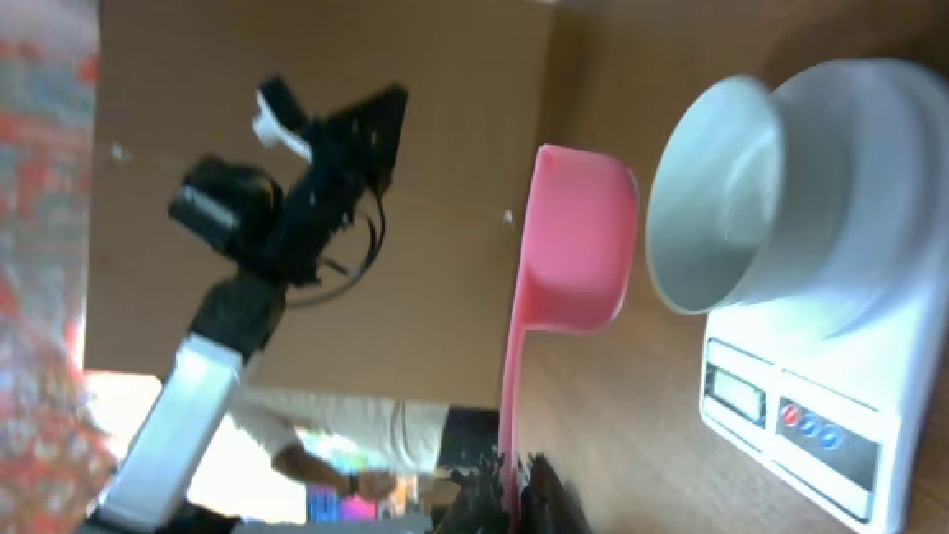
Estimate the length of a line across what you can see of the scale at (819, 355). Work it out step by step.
Actual size: about 21.7 cm
Edges: (790, 483), (894, 60)
Apparent size = sqrt((894 - 790)^2 + (483 - 60)^2) = 436 px
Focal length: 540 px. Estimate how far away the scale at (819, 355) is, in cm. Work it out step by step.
Depth = focal length * actual size / apparent size = 540 * 21.7 / 436 = 26.9 cm
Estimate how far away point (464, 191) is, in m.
1.039
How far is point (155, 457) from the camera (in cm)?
46.7
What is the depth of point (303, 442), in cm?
111.6
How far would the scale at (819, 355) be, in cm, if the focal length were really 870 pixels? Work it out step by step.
Depth = focal length * actual size / apparent size = 870 * 21.7 / 436 = 43.3 cm
